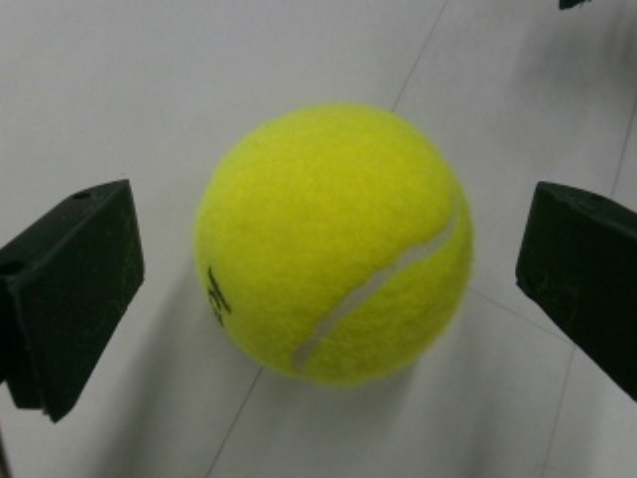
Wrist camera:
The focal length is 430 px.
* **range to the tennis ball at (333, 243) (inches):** 3
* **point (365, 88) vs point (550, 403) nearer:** point (550, 403)
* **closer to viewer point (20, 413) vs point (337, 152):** point (337, 152)
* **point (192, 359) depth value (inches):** 5
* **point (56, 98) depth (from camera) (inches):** 6
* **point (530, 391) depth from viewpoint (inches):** 6
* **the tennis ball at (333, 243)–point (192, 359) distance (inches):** 3
